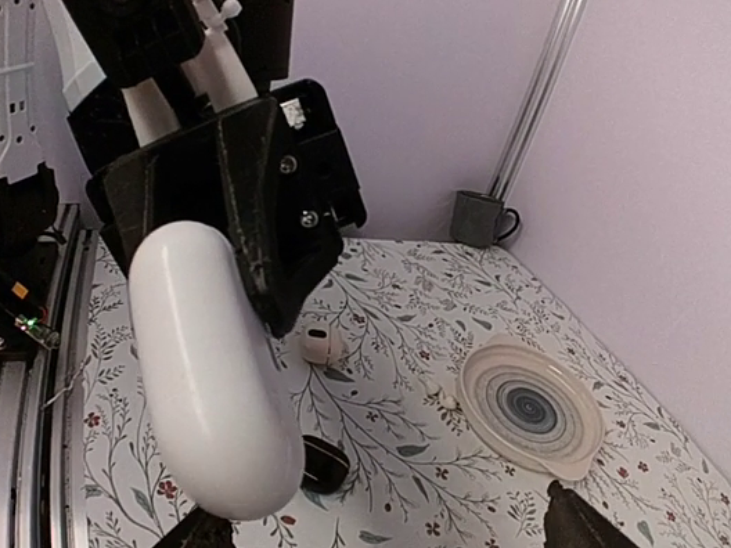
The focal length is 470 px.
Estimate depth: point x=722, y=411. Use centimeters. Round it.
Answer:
49 cm
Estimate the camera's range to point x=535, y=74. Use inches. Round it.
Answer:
30 in
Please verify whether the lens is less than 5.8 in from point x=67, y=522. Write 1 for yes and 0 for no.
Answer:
0
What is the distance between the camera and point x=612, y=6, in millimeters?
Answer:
633 mm
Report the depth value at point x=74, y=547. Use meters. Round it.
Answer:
0.25 m
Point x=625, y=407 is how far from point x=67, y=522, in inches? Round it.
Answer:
25 in
